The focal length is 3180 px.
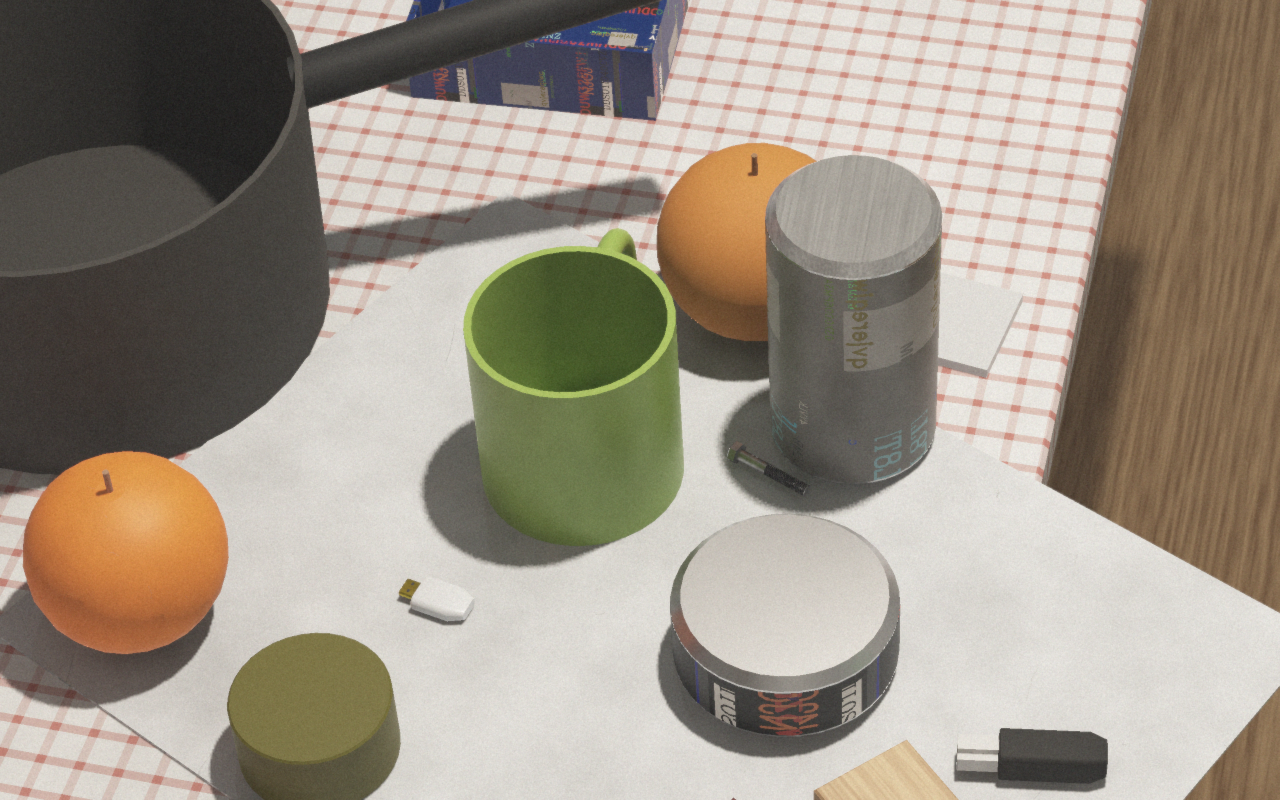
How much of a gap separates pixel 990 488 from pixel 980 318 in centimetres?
9.0

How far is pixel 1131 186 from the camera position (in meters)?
2.473

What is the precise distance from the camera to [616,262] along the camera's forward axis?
4.030 ft

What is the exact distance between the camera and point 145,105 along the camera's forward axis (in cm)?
138.7

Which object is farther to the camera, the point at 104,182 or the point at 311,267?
the point at 104,182

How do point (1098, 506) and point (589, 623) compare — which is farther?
point (1098, 506)

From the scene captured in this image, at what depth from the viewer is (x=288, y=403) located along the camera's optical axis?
129.9cm

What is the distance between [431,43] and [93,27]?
178 millimetres

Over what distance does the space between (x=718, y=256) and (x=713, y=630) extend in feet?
0.561

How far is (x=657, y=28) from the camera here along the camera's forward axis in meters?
1.389

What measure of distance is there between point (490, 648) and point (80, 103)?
1.122 ft

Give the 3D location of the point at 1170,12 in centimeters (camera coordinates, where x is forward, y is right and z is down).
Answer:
(261.1, 43.5, -31.8)

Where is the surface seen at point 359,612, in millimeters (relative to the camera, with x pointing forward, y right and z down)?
(1222, -108, 82)

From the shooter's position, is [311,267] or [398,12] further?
[398,12]

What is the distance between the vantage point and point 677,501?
1252mm

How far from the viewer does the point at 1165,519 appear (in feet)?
7.353

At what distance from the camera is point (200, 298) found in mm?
1232
